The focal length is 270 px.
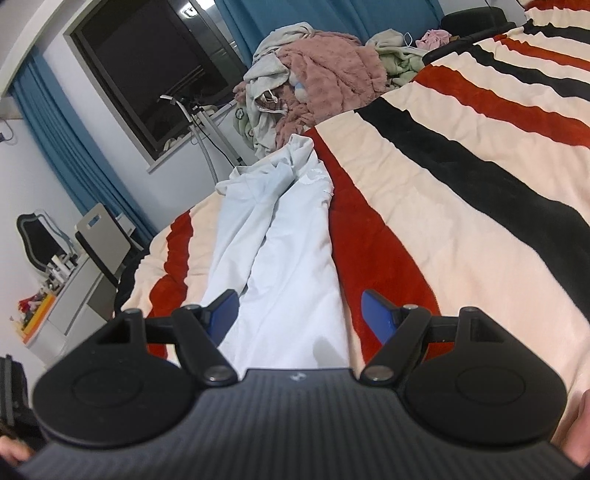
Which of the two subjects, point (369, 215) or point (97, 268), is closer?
point (369, 215)

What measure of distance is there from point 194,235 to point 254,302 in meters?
0.409

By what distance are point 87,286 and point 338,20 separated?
2218mm

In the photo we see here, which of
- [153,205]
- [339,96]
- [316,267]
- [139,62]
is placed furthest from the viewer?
[153,205]

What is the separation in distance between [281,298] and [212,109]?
173.0cm

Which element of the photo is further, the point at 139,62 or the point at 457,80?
the point at 139,62

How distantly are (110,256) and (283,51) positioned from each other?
1431 millimetres

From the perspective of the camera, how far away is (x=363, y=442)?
3.8 cm

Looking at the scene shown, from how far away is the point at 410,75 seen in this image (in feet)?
3.638

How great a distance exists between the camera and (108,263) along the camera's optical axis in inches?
49.18

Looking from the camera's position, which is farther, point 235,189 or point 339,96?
point 339,96

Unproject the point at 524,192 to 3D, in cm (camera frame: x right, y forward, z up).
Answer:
(27.4, 24.7, 4.4)

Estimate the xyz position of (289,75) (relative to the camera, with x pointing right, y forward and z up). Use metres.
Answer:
(-0.045, 1.150, 0.723)

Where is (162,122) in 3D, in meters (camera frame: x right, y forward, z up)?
(-1.027, 1.765, 0.802)

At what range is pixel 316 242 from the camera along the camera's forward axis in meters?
0.341

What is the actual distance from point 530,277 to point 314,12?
184.1cm

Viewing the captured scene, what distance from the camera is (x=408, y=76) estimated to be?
1115 millimetres

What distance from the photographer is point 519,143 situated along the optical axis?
29.6 cm

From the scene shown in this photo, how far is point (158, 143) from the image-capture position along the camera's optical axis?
1824mm

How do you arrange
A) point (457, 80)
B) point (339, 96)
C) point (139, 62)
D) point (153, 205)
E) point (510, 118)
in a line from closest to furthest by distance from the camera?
point (510, 118) → point (457, 80) → point (339, 96) → point (139, 62) → point (153, 205)

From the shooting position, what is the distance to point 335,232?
0.372 meters

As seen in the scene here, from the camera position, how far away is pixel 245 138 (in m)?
1.587

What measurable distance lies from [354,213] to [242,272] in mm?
187
